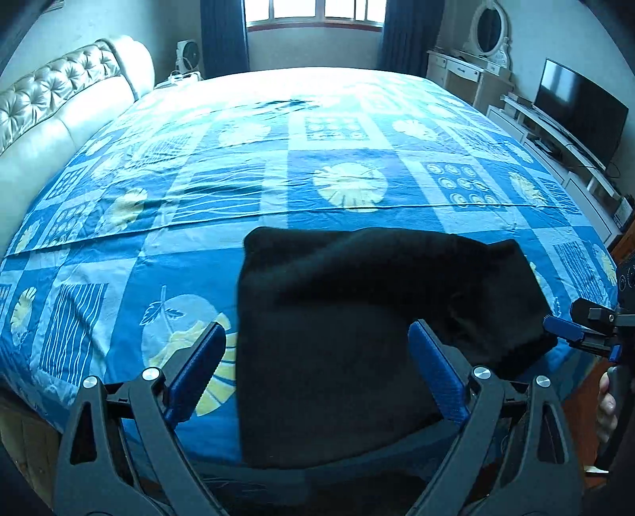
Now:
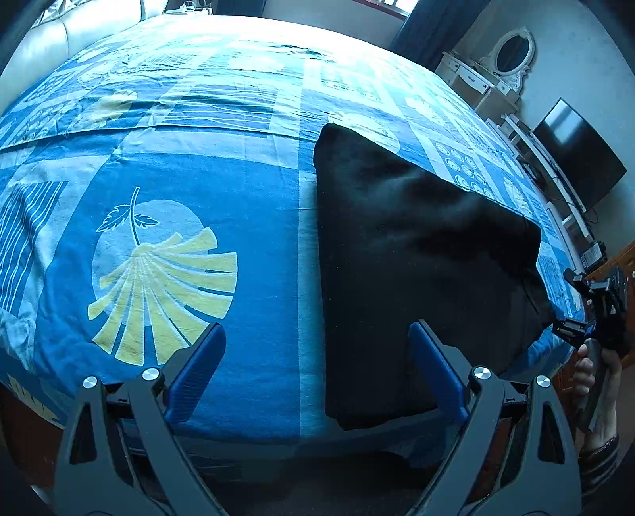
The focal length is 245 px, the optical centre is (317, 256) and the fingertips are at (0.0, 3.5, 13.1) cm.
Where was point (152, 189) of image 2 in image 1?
[175, 286]
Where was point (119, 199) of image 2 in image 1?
[152, 297]
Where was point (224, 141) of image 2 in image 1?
[224, 232]
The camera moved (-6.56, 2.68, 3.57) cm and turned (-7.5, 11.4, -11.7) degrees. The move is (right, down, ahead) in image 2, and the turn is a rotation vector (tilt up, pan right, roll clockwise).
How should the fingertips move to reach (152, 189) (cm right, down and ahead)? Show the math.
In image 1: (175, 286)
Lens distortion: too large to triangulate
Depth by eye ≈ 18.2 cm
Right of the camera ≈ -15.2 cm
Down from the camera ≈ -6.3 cm
From the fingertips = (right, down, depth) - fingertips = (-15.2, -6.3, 18.2) - (0.0, 3.5, 13.1) = (-15.2, -9.8, 5.1) cm
Between the fingers? no
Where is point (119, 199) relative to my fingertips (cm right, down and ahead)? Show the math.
In image 1: (152, 297)
Lens distortion: too large to triangulate
Depth by eye ≈ 16.5 cm
Right of the camera ≈ -18.2 cm
Down from the camera ≈ -5.3 cm
From the fingertips = (right, down, depth) - fingertips = (-18.2, -5.3, 16.5) - (0.0, 3.5, 13.1) = (-18.2, -8.8, 3.4) cm
Between the fingers? no
